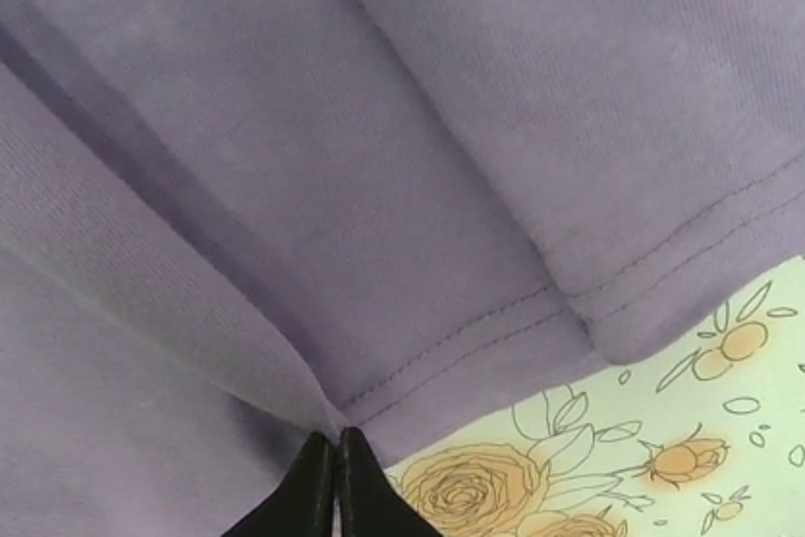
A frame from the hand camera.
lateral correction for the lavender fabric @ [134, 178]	Left
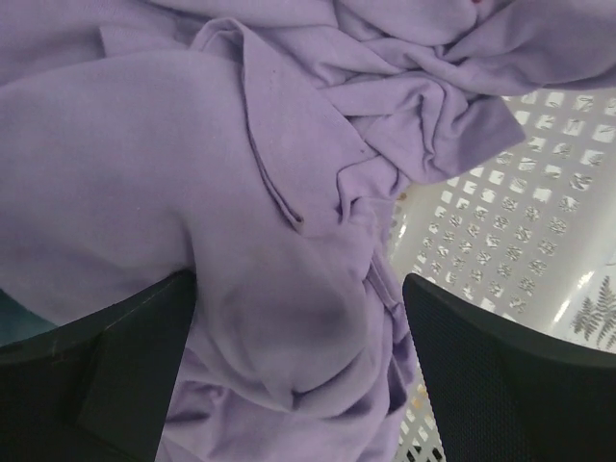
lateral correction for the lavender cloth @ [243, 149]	Left
